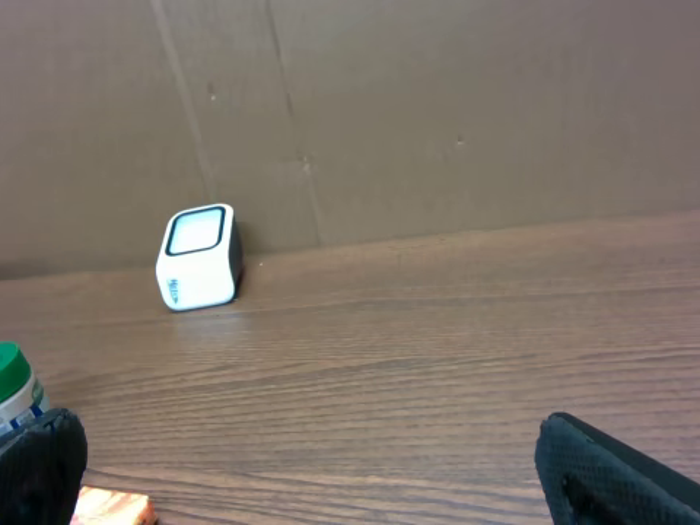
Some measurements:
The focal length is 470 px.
camera proximity the point at [298, 59] vs the point at [584, 500] ... point at [584, 500]
the point at [219, 502] camera depth (centimetres) ... 30
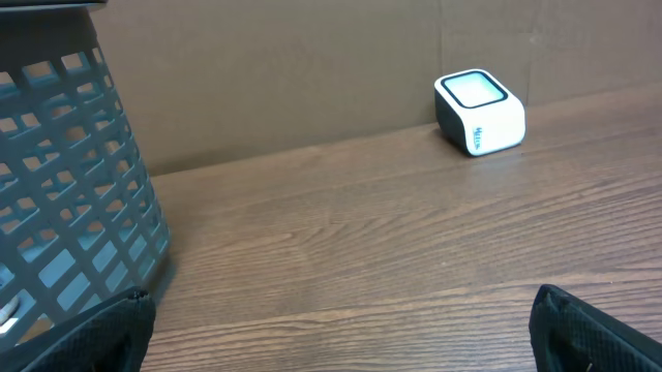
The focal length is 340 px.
camera proximity the point at [581, 342] vs the point at [214, 112] ... point at [581, 342]
the point at [553, 305] camera depth (centimetres) ... 8
